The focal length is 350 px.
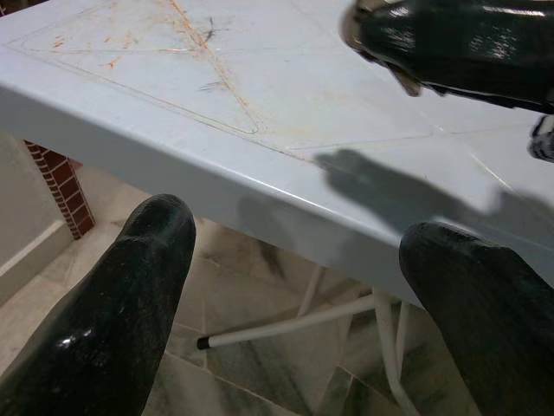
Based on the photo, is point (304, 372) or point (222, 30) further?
point (304, 372)

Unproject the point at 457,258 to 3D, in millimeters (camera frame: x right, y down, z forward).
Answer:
(40, 11, 77)

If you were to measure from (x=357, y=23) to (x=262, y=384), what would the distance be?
812 mm

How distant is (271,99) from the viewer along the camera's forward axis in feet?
0.719

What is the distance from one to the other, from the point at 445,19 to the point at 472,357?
8.9 cm

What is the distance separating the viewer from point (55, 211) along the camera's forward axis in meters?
0.827

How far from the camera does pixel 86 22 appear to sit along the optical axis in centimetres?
24.7

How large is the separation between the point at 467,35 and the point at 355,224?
0.088m

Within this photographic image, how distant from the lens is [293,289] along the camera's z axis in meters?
0.885

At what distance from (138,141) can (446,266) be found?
15.7 centimetres

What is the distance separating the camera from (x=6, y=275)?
0.776 metres

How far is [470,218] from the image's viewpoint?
0.578 feet

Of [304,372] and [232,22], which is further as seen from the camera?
[304,372]

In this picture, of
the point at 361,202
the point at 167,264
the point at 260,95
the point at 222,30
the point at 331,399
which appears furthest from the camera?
the point at 331,399

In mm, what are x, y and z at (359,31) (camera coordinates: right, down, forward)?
(26, -58, 112)

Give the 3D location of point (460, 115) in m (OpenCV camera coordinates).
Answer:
(0.127, -0.066, 0.243)

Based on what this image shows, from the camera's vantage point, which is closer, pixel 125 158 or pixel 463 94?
pixel 463 94

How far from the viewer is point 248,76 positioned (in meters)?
0.233

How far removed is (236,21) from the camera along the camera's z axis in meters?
0.285

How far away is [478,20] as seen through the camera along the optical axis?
96 mm

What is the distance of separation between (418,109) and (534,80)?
14.7cm

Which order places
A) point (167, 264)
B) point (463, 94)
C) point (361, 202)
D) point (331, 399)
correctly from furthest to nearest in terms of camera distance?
point (331, 399) > point (361, 202) > point (463, 94) > point (167, 264)
